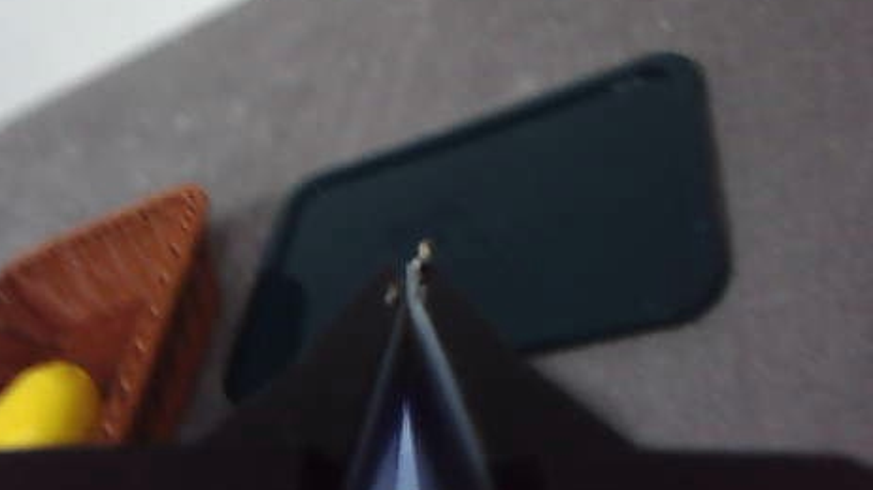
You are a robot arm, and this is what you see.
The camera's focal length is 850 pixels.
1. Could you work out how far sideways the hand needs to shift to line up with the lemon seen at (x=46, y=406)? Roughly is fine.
left by 18 centimetres
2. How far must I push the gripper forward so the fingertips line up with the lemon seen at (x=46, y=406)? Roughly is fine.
25 centimetres
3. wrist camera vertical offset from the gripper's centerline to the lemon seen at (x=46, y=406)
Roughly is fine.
down by 22 centimetres
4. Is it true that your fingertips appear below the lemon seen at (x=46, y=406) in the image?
no
